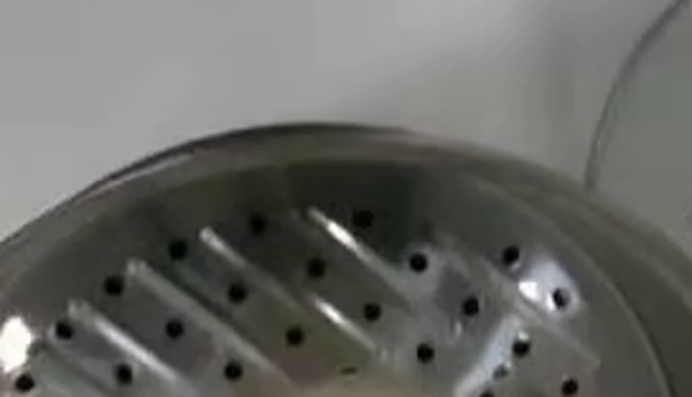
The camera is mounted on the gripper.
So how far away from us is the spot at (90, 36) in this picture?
Somewhere near 411 mm.
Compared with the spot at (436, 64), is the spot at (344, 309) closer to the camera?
yep
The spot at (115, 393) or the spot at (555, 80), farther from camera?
It's the spot at (555, 80).
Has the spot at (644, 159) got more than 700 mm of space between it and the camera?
nope
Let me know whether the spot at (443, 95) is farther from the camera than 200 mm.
yep
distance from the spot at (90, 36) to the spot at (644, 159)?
I'd say 296 mm.
